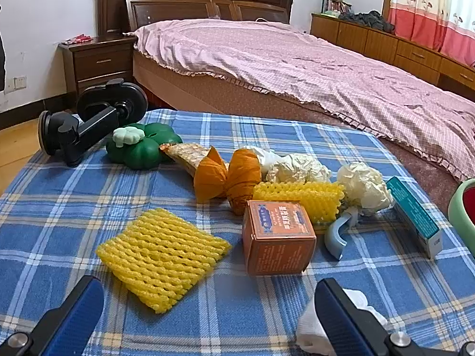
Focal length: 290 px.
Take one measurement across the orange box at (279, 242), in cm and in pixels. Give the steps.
Actual size ≈ 5.8 cm
Edge pixels: (279, 202), (279, 274)
Size in the image = 274 − 202 = 72 px
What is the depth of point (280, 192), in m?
0.239
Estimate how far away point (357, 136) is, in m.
0.472
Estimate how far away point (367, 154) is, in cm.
42.1
